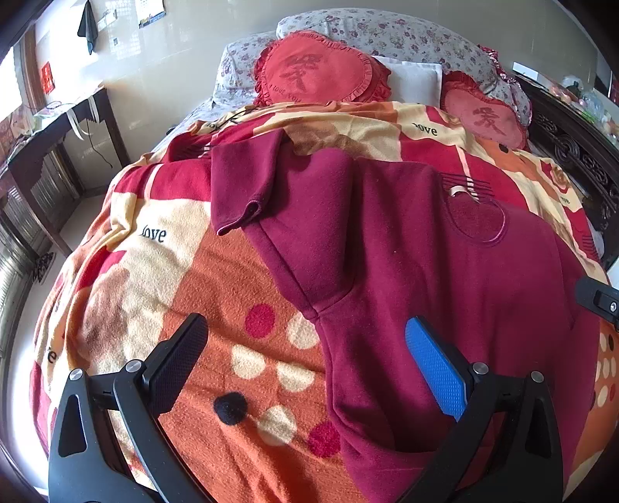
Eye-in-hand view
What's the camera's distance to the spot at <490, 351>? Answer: Around 15.8 cm
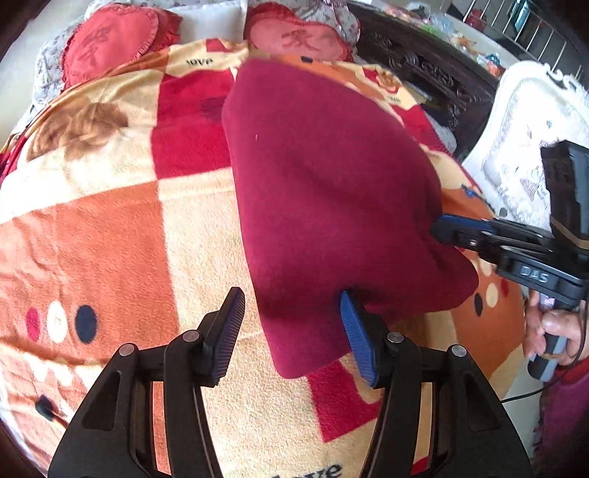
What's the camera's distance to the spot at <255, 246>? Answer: Around 12.9 cm
